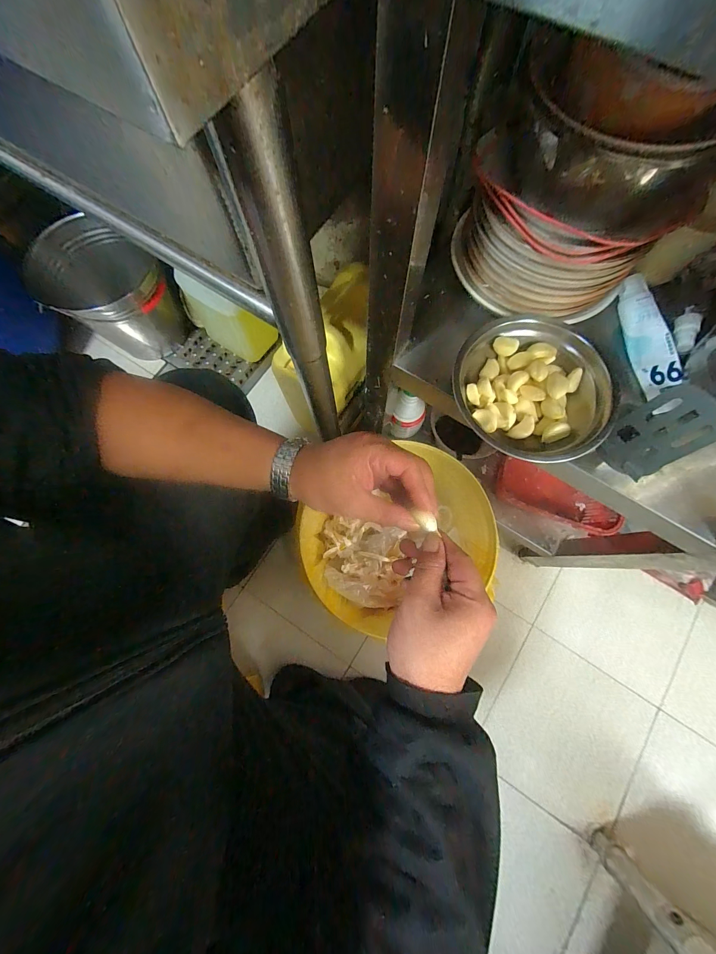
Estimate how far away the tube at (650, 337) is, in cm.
38.0
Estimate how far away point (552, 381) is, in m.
0.332
